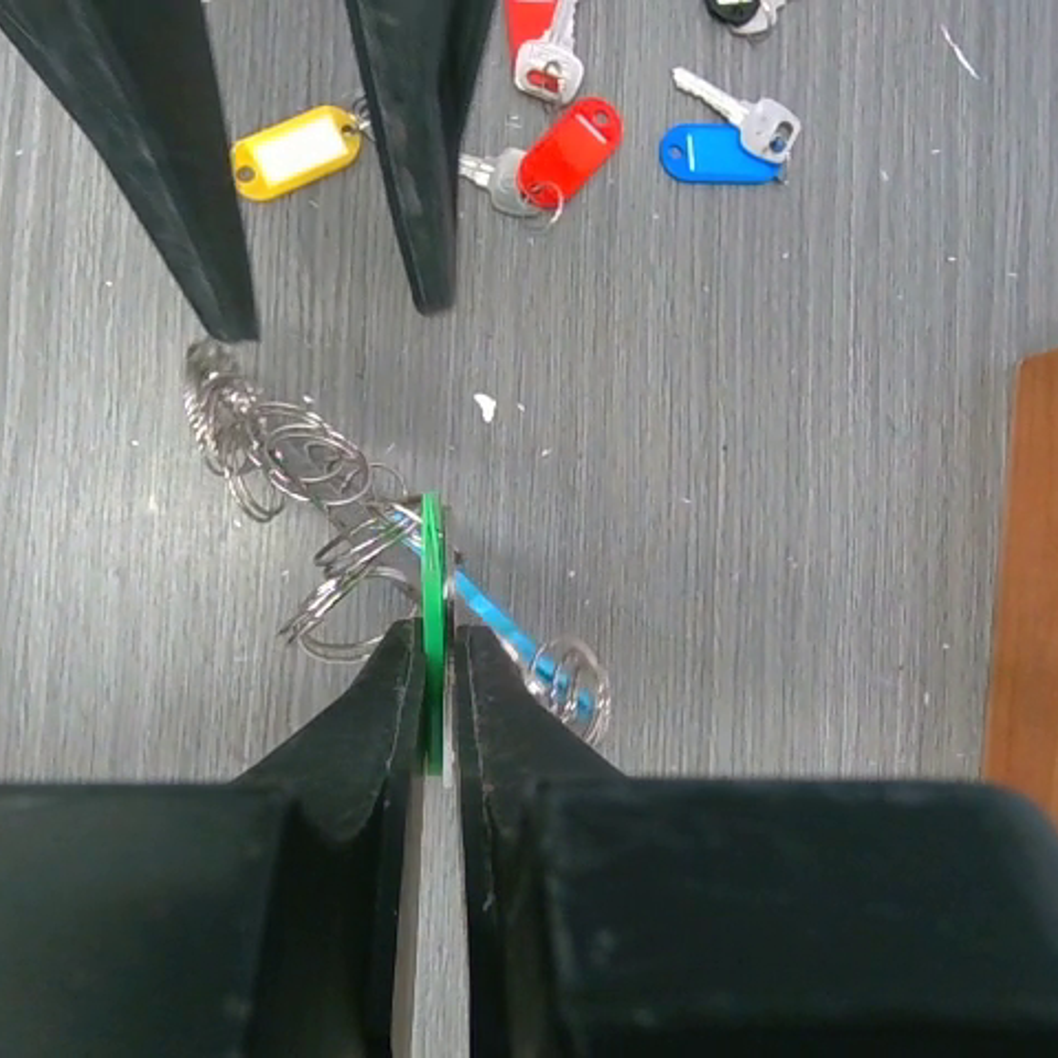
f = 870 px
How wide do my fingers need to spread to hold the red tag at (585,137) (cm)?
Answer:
2.1 cm
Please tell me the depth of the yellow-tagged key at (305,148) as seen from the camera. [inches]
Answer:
11.8 in
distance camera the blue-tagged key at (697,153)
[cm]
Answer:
32.2 cm
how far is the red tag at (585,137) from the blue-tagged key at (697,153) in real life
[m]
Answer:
0.044 m
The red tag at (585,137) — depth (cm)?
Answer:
31.5 cm
